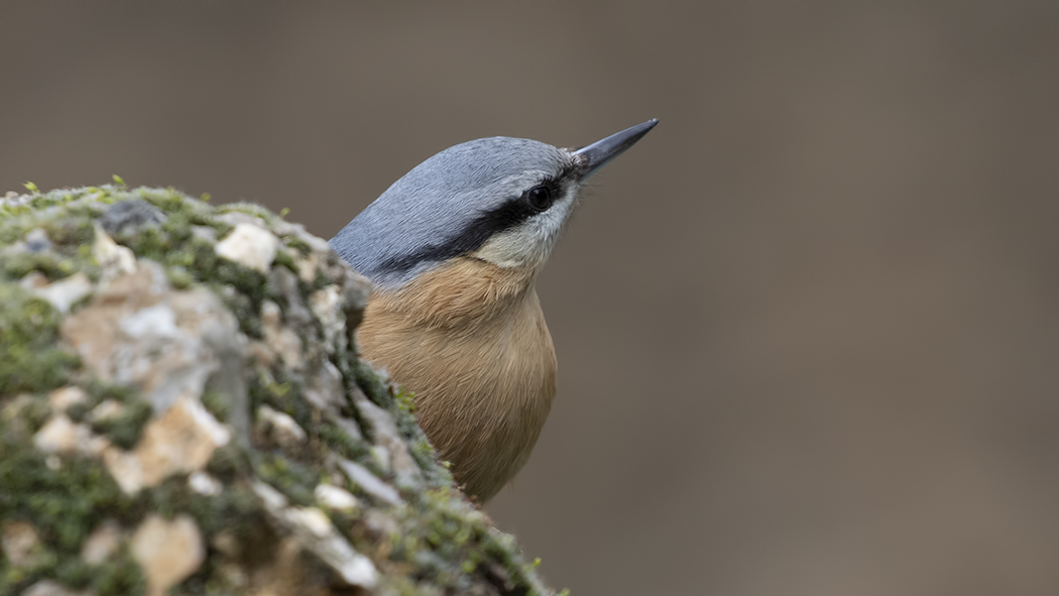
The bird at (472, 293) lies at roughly 22.7cm from the camera.
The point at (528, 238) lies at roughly 24.2cm from the camera.
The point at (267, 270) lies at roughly 15.2cm from the camera.
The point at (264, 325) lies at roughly 14.9cm from the camera.
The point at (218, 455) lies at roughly 13.2cm from the camera.
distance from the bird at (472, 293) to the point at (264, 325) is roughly 8.1cm
